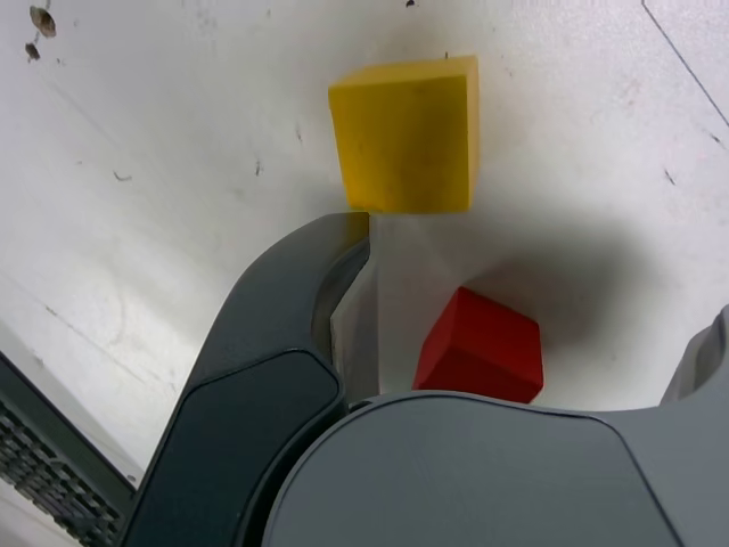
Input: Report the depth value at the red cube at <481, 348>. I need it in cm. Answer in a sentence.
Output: The red cube at <481, 348> is at a depth of 16.2 centimetres.
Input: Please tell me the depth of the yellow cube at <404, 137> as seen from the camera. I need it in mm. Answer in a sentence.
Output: From the lens, the yellow cube at <404, 137> is about 123 millimetres away.
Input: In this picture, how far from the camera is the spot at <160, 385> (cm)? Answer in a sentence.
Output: In camera coordinates, the spot at <160, 385> has a depth of 28.7 centimetres.
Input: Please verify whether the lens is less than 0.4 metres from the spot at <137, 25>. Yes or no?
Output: yes
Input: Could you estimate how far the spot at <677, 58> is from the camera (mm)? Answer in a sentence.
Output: Seen from the camera, the spot at <677, 58> lies at a depth of 129 millimetres.
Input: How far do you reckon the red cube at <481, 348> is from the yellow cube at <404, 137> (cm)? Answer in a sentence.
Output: The straight-line distance between the red cube at <481, 348> and the yellow cube at <404, 137> is 8.2 centimetres.
